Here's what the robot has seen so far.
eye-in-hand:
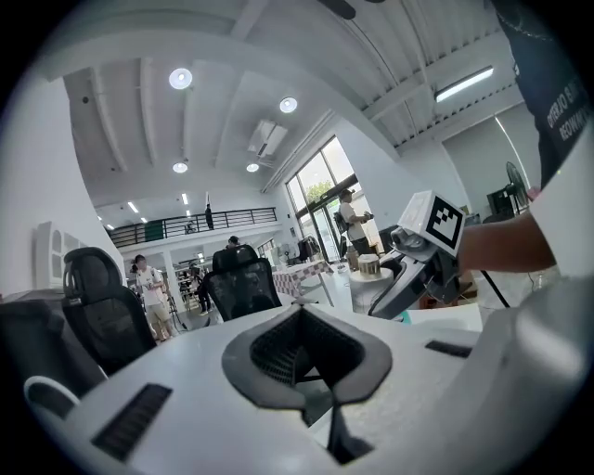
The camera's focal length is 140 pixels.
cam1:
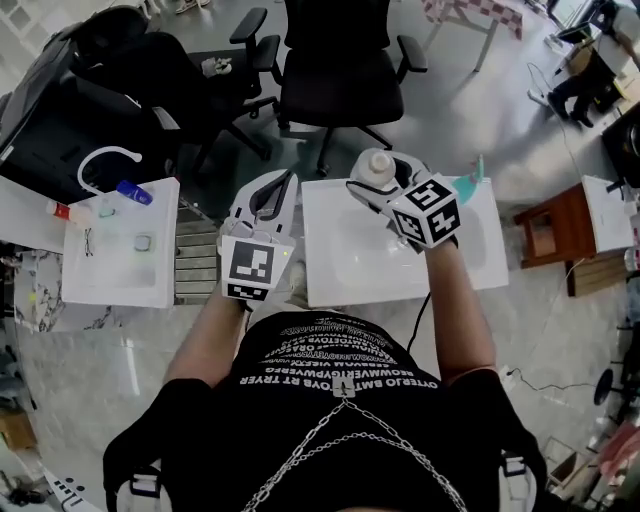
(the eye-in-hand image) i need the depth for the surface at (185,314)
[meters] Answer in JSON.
{"value_m": 3.36}

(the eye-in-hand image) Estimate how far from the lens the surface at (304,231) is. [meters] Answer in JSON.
{"value_m": 6.12}

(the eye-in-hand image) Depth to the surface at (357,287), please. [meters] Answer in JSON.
{"value_m": 0.19}

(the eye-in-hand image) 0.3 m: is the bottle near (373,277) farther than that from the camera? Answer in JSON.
{"value": false}

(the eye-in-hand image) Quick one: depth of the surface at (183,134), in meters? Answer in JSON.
{"value_m": 3.52}

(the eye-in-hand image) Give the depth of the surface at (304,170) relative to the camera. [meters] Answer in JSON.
{"value_m": 5.67}

